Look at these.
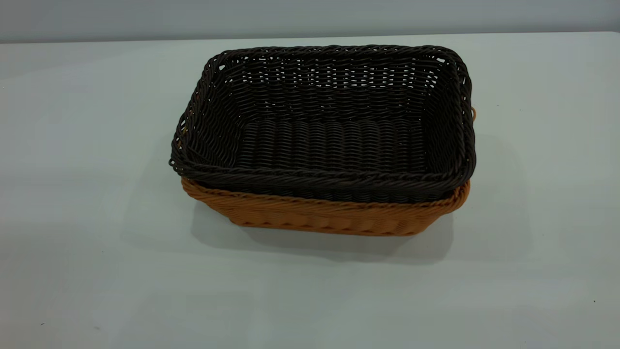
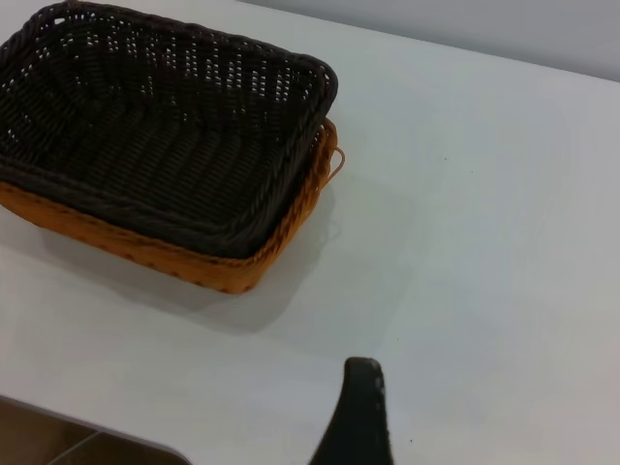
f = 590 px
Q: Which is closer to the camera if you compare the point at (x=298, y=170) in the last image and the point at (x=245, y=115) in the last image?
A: the point at (x=298, y=170) in the last image
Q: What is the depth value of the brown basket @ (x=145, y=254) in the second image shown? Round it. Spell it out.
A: forty-eight centimetres
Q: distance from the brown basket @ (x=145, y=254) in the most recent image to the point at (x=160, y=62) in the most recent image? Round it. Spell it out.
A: twenty centimetres
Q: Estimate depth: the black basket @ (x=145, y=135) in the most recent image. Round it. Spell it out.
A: sixty centimetres
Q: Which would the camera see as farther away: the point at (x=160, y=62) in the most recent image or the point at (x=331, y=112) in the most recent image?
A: the point at (x=331, y=112) in the most recent image
